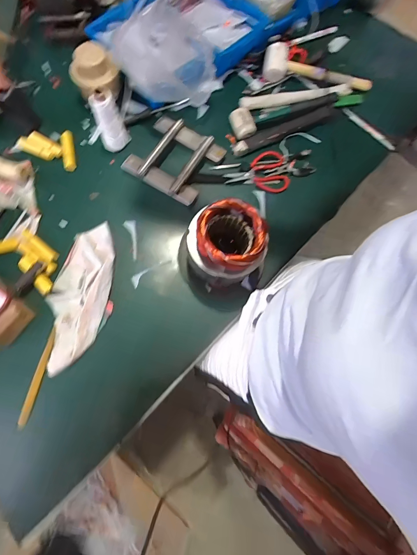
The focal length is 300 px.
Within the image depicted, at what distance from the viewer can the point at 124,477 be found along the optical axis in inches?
36.35

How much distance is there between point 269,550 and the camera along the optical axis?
1.19 m

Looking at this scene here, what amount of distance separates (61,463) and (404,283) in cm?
66.5

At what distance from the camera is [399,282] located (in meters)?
0.25

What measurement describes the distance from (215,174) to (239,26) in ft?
1.49

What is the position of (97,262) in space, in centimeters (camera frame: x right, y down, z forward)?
(-24.9, -3.8, 65.2)

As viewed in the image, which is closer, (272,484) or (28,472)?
(28,472)

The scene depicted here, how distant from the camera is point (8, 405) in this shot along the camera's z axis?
616mm

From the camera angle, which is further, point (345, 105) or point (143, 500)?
point (143, 500)

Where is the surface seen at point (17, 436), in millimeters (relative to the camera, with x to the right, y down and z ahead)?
(-372, 301, 595)

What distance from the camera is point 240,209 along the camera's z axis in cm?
55.4

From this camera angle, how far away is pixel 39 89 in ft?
2.26

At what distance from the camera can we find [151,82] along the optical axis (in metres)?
0.63

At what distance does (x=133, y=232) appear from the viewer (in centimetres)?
67.9

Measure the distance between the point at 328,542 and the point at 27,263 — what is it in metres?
0.99

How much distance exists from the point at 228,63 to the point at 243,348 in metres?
0.74

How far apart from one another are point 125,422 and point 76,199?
1.716 ft

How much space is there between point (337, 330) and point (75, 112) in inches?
32.38

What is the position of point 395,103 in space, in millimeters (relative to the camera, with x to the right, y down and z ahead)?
(675, -638, 1058)

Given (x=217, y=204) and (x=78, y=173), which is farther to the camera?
(x=78, y=173)

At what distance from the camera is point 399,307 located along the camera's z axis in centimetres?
24.1

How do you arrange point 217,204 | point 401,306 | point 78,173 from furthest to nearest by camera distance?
point 78,173 > point 217,204 > point 401,306

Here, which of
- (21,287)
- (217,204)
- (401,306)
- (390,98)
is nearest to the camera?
(401,306)
